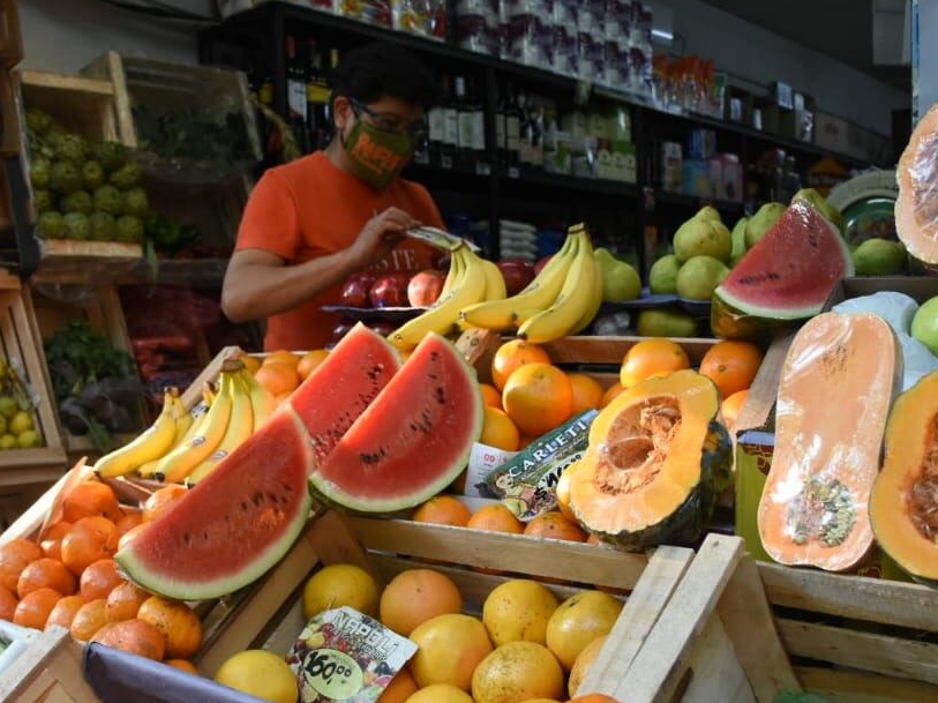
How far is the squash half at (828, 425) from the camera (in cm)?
131.7
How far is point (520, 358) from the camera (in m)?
2.100
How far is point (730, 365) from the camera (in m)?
1.817
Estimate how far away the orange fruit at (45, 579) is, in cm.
191.6
